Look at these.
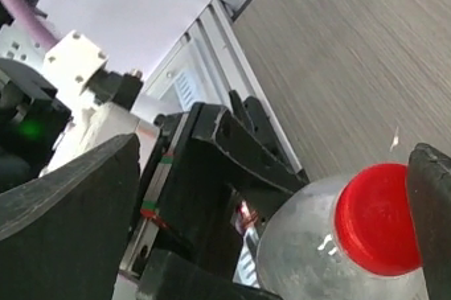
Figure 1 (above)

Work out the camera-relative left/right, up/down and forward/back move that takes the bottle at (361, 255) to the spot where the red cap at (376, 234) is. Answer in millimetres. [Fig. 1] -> right by 4 mm; up by 6 mm; forward by 0 mm
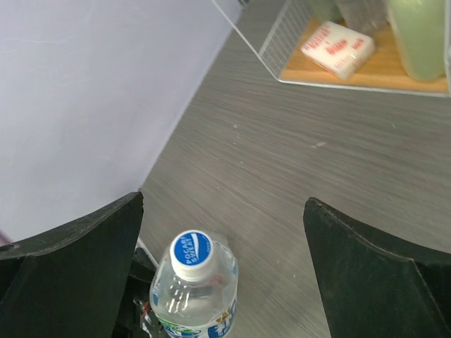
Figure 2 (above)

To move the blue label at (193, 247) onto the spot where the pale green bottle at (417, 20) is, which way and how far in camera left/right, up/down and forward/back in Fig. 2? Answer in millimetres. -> right by 232 mm; up by 215 mm; forward by 115 mm
